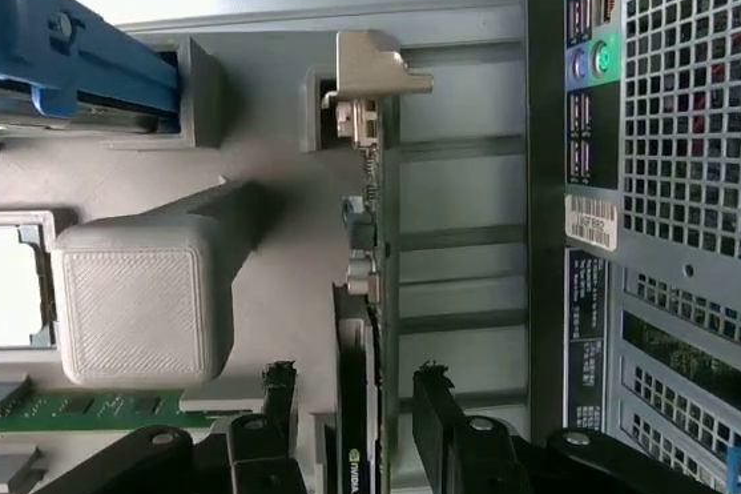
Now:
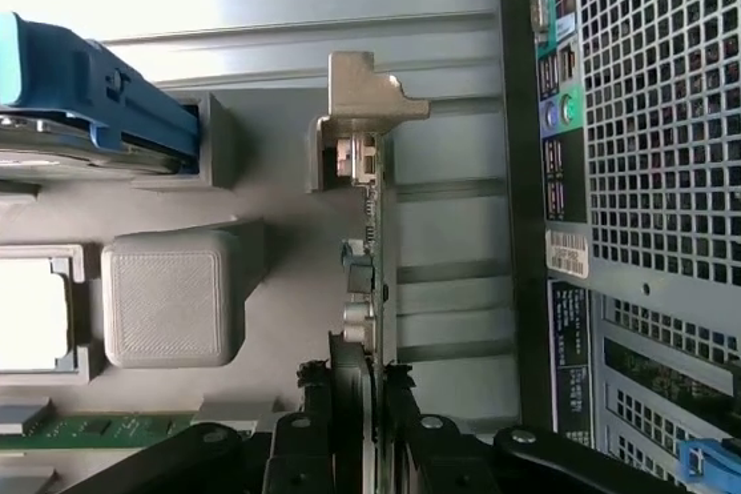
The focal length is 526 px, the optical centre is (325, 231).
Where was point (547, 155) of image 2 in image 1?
[572, 110]
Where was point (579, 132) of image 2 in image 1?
[614, 86]
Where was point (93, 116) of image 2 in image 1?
[30, 76]
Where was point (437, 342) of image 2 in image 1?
[442, 313]
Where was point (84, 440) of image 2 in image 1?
[65, 420]
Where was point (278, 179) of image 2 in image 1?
[270, 135]
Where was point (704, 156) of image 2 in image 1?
out of view
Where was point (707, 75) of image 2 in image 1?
out of view
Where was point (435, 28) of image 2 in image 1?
out of view
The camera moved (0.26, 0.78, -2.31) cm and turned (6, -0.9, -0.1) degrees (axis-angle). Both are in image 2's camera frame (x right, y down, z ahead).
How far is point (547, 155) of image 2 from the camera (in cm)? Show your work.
Same point in image 1: (572, 110)
Lens distortion: small
With the camera's turn undone = (572, 110) rotated by (-6, 0.9, 0.1) degrees = (578, 167)
Parallax in x = 578 - 547 = 31 px
Pixels from centre = 578 - 325 = 253 px
Depth = (focal length * move right - pixels from centre * move ahead) / parallax = (526 * 0.26 - 253 * (-2.31)) / 31 = (136.76 - (-584.43)) / 31 = 721.19 / 31 = 23.3 cm
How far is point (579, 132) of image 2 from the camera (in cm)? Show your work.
Same point in image 1: (614, 86)
Lens distortion: small
With the camera's turn undone = (614, 86) rotated by (-6, 0.9, 0.1) degrees = (618, 143)
Parallax in x = 618 - 579 = 39 px
Pixels from centre = 618 - 325 = 293 px
Depth = (focal length * move right - pixels from centre * move ahead) / parallax = (526 * 0.26 - 293 * (-2.31)) / 39 = (136.76 - (-676.83)) / 39 = 813.59 / 39 = 20.9 cm
